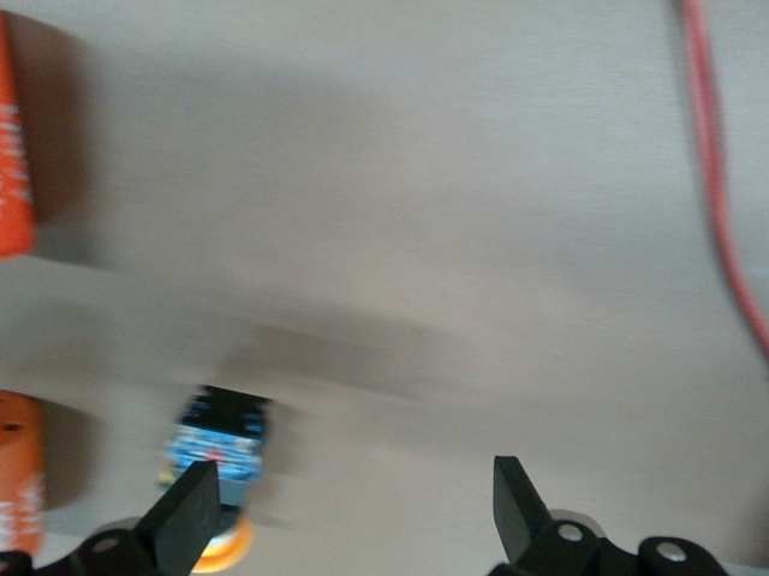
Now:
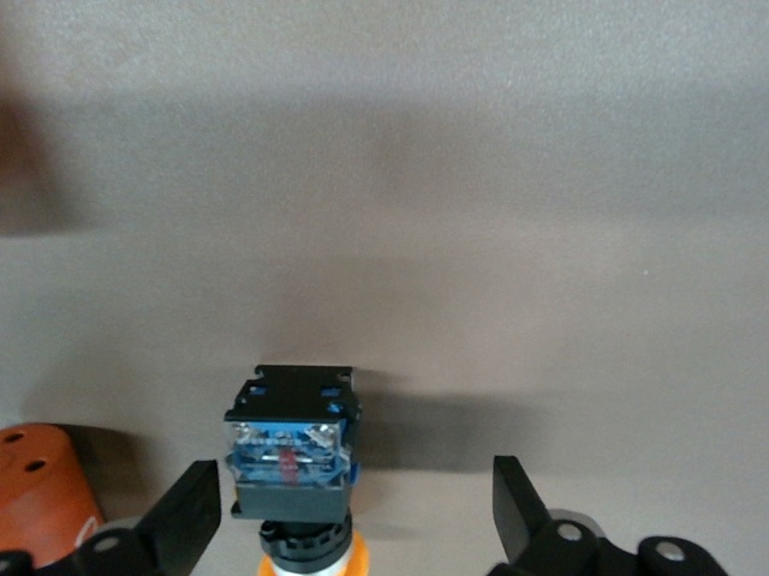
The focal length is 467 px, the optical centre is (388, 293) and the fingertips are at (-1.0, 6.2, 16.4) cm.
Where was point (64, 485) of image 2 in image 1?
[30, 445]
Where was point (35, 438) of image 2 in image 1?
[14, 405]
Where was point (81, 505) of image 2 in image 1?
[36, 462]
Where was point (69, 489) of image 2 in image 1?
[32, 448]
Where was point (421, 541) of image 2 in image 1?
[293, 532]
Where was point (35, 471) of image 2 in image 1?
[10, 431]
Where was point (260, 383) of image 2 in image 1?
[204, 399]
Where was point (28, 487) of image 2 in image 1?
[3, 444]
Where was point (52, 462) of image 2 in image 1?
[24, 426]
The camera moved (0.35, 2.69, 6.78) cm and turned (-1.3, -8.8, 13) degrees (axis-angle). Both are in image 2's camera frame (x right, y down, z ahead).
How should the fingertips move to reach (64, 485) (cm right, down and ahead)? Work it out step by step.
In image 1: (30, 445)
Lens distortion: small
With the camera's turn undone = (30, 445) rotated by (1.3, 8.8, -13) degrees = (171, 482)
Shift in x = 171 − 64 = 107 px
Pixels from centre = 171 − 388 = -217 px
Depth = (focal length × move right − pixels from centre × move ahead) / shift = (467 × 0.35 − (-217) × 6.78) / 107 = (163.45 − (-1471.26)) / 107 = 1634.71 / 107 = 15.3 cm
Right of the camera ≈ -10.8 cm
Down from the camera ≈ 6.3 cm
Offset = (right, down, depth) − fingertips = (-10.8, 6.3, 15.3) − (-1.0, 6.2, 16.4) = (-9.8, 0.1, -1.1) cm
Between the fingers? no
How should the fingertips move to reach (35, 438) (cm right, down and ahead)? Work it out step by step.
In image 1: (14, 405)
Lens distortion: small
With the camera's turn undone = (14, 405) rotated by (1.3, 8.8, -13) degrees = (150, 449)
Shift in x = 150 − 35 = 115 px
Pixels from centre = 150 − 388 = -238 px
Depth = (focal length × move right − pixels from centre × move ahead) / shift = (467 × 0.35 − (-238) × 6.78) / 115 = (163.45 − (-1613.64)) / 115 = 1777.09 / 115 = 15.5 cm
Right of the camera ≈ -11.9 cm
Down from the camera ≈ 4.9 cm
Offset = (right, down, depth) − fingertips = (-11.9, 4.9, 15.5) − (-1.0, 6.2, 16.4) = (-10.9, -1.3, -0.9) cm
Between the fingers? no
